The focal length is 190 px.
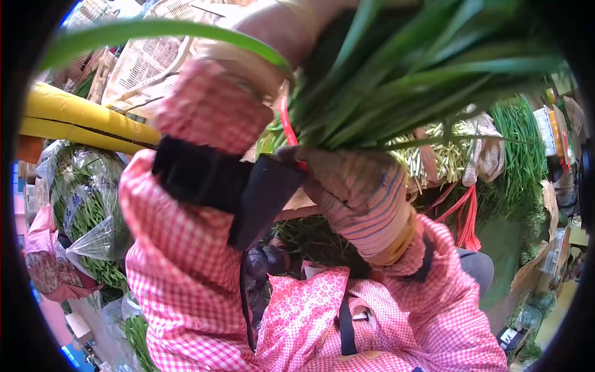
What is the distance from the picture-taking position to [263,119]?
11.0cm

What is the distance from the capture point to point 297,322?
0.289 m

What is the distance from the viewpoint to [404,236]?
13.9 cm

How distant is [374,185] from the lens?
0.113 metres

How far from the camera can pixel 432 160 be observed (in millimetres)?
320

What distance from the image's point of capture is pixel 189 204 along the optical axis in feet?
0.323

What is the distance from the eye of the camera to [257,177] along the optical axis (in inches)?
4.63

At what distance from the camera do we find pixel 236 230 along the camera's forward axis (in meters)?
0.121

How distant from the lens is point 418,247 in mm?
146

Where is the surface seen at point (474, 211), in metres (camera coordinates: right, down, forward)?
(0.516, 0.076, 0.398)
